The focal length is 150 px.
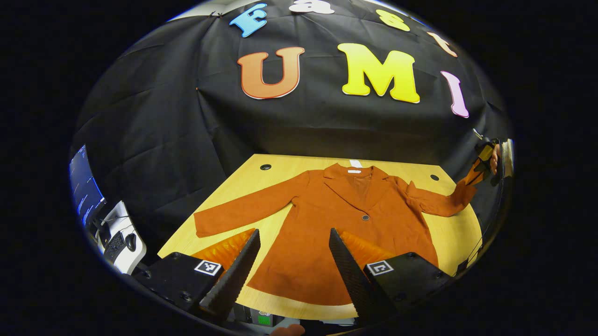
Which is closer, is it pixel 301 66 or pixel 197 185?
pixel 301 66

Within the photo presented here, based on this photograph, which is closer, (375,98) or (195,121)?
(375,98)

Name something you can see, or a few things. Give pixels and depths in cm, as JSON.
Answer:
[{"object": "table", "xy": [261, 184], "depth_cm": 56.0}, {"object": "coat", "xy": [336, 219], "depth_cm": 38.6}]

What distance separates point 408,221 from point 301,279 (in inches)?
13.42

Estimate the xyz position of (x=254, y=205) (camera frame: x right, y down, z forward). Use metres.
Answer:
(-0.138, 0.126, 0.458)

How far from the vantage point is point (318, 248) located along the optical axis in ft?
1.008

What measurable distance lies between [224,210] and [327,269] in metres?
0.368

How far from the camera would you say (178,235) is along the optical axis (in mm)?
316

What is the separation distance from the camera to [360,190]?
0.489 metres

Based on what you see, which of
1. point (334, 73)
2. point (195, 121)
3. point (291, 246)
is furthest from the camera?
point (195, 121)

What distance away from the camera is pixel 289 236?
13.68 inches

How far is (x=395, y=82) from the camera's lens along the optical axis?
0.401 meters

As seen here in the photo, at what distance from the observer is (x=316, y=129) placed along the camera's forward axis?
2.050 feet

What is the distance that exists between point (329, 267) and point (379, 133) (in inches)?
23.57

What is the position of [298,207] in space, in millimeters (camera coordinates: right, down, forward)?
(4, 126, 444)

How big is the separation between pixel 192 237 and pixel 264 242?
231 millimetres

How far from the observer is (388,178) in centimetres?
52.2

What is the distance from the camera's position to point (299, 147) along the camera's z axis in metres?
0.718
